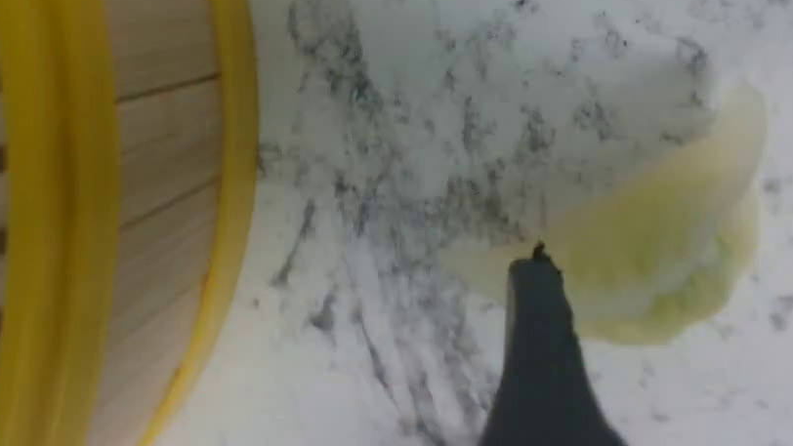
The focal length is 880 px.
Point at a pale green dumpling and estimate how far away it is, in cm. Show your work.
Position in the image: (652, 252)
Edge pixels: (611, 194), (686, 327)
Size in the image = sqrt((686 - 611)^2 + (327 - 194)^2) = 153 px
True size: about 2.6 cm
Distance = focal length * true size / size in the image = 880 * 2.6 / 153 = 15.0 cm
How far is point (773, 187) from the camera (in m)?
0.154
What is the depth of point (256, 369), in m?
0.183
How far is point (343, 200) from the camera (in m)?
0.174
